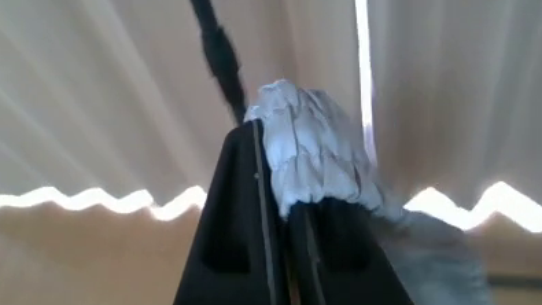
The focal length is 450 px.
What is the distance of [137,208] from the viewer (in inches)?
54.45

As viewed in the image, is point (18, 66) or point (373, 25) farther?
point (18, 66)

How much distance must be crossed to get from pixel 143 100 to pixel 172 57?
213 millimetres

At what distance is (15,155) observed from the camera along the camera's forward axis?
121.9 cm

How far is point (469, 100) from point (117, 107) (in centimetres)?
74.2

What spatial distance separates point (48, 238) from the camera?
1.390 m

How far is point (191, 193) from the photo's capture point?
53.26 inches

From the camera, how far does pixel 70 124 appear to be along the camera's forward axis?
1.077m

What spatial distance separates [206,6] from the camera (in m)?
0.415

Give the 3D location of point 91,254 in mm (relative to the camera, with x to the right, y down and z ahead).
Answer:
(-544, 307, 1325)

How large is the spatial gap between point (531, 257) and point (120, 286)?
1043 millimetres

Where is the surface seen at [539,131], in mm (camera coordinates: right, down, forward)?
(505, -41, 892)

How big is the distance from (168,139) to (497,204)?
32.25 inches

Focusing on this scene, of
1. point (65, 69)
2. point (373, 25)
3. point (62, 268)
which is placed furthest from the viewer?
point (62, 268)

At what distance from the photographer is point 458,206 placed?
3.732 ft

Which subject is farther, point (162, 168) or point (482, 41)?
point (162, 168)

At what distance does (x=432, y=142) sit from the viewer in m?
0.967

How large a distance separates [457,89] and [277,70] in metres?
0.324

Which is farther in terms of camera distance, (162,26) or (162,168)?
(162,168)

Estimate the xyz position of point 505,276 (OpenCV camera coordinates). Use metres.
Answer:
(0.524, 0.279, 1.054)

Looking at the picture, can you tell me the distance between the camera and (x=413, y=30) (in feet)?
2.453

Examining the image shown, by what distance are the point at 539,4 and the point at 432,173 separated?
46.2cm

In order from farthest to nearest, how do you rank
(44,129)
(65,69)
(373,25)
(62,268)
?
1. (62,268)
2. (44,129)
3. (65,69)
4. (373,25)
